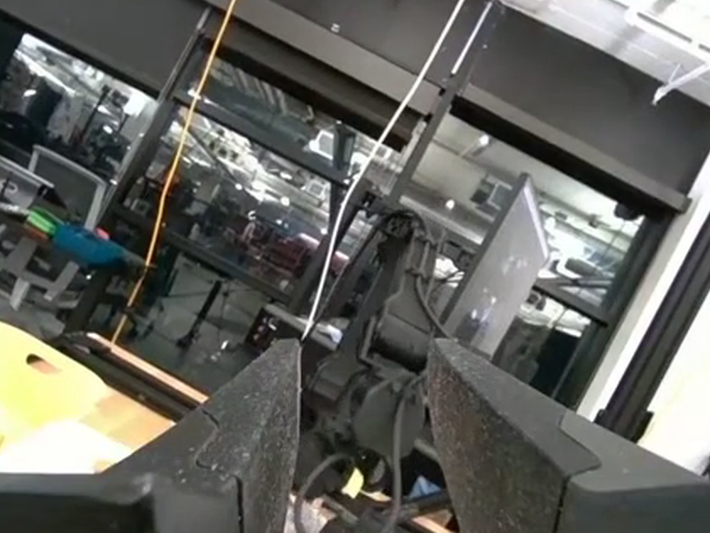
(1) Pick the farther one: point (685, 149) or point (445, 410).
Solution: point (685, 149)
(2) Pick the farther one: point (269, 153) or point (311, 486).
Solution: point (269, 153)
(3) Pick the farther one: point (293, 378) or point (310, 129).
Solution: point (310, 129)
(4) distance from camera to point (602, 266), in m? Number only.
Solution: 3.58
